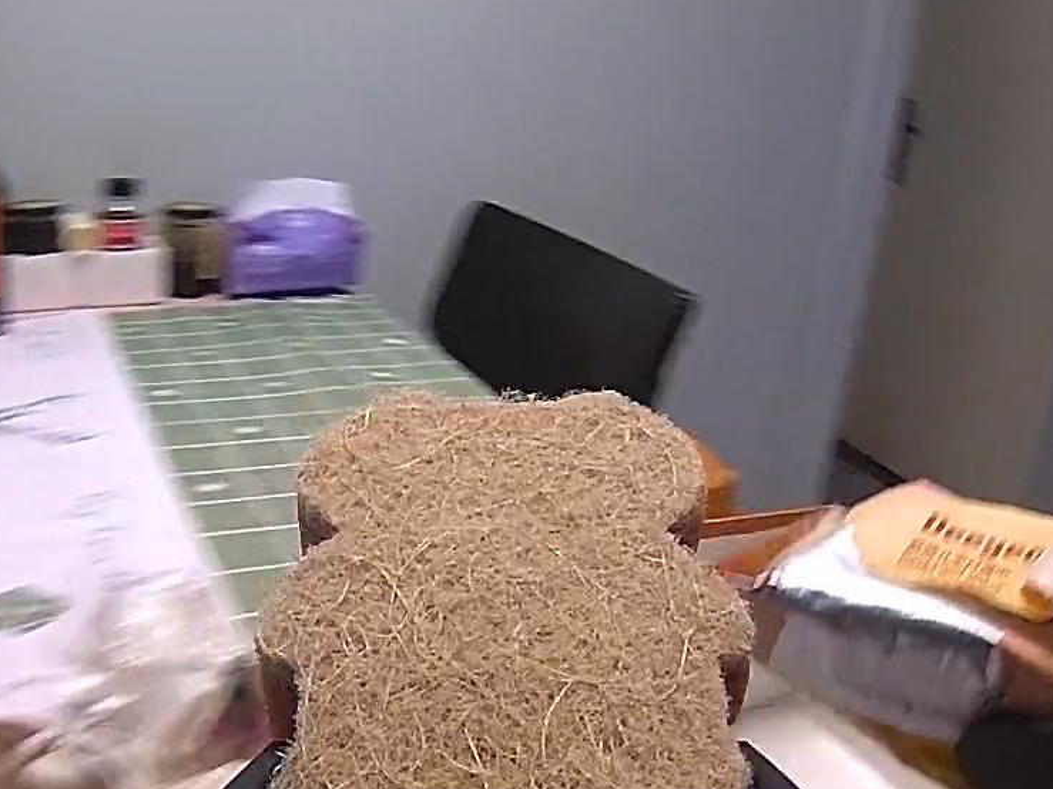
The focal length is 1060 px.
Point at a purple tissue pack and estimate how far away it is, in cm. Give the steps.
Position in the image: (295, 241)
Edge pixels: (227, 237), (364, 237)
Apparent size = 364 − 227 = 137 px
Physical size ≈ 15.2 cm
Distance from the camera = focal length × physical size ÷ apparent size = 1060 × 15.2 ÷ 137 = 117.6 cm
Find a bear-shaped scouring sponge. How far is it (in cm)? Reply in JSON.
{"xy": [502, 647], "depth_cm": 14.2}
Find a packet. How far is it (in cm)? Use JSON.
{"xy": [915, 611], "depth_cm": 20.0}
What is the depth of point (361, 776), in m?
0.126
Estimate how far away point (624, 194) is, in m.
1.384
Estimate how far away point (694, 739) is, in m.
0.130
